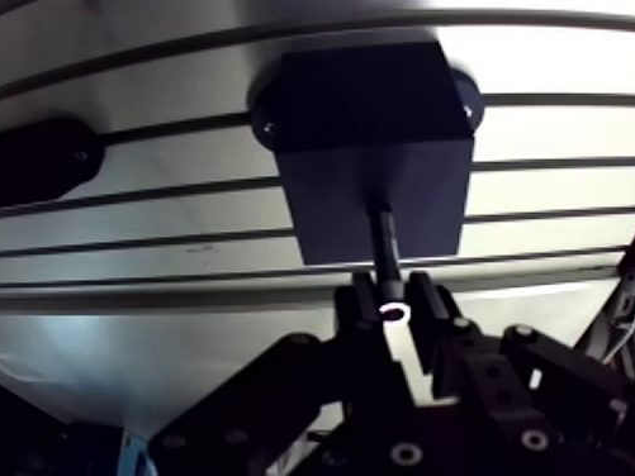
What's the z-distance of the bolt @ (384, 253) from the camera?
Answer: The camera is separated from the bolt @ (384, 253) by 7.2 in.
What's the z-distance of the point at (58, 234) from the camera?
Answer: The camera is separated from the point at (58, 234) by 13.1 in.
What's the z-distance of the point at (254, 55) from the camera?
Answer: The camera is separated from the point at (254, 55) by 8.6 in.
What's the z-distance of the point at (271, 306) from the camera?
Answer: The camera is separated from the point at (271, 306) by 15.3 in.
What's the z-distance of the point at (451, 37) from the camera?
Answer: The camera is separated from the point at (451, 37) by 8.2 in.
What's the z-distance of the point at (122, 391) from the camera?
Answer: The camera is separated from the point at (122, 391) by 23.3 in.
